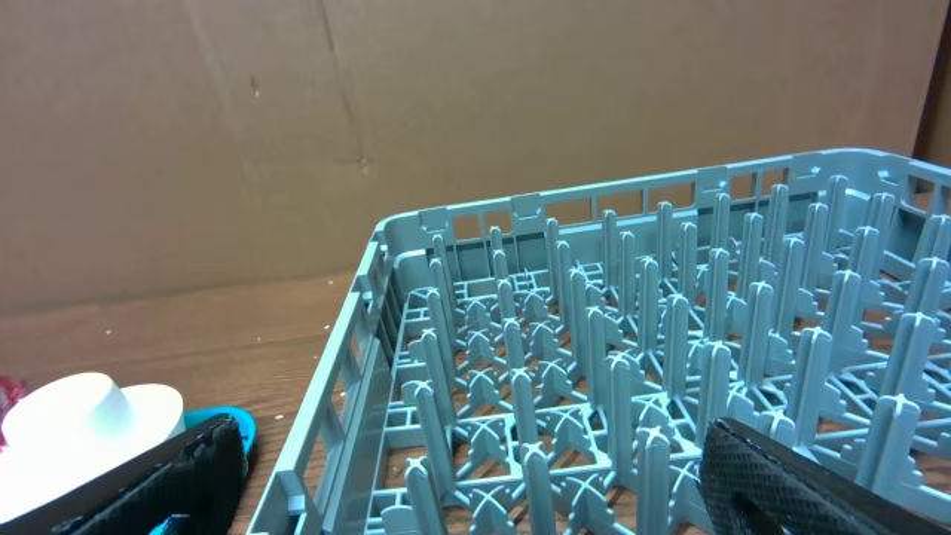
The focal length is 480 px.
how much do we shift the wrist sideways to center the fingers on the white bowl located at (89, 409)
In inches, please. Answer in a sentence.
The off-center distance of the white bowl located at (89, 409) from the gripper centerline is 9.5 in left.
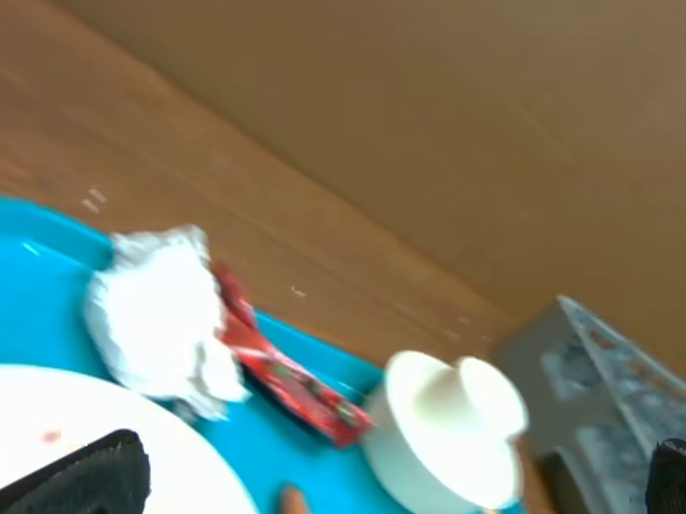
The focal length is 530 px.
how much do we shift the wrist sideways to center the fingers on the tissue located at (159, 311)
In inches, please. Answer in a sentence.
The off-center distance of the tissue located at (159, 311) from the gripper centerline is 4.8 in left.
